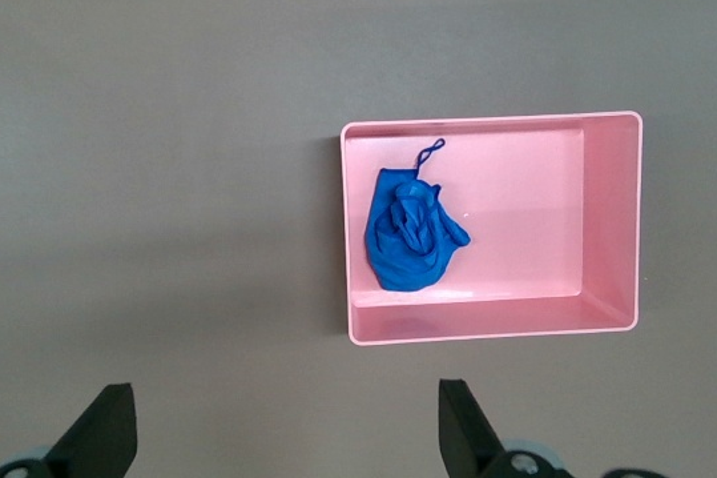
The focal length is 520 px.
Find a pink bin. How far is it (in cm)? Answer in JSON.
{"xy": [540, 188], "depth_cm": 64.5}
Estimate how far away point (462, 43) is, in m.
0.624
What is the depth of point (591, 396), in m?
0.680
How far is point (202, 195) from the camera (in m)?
0.640
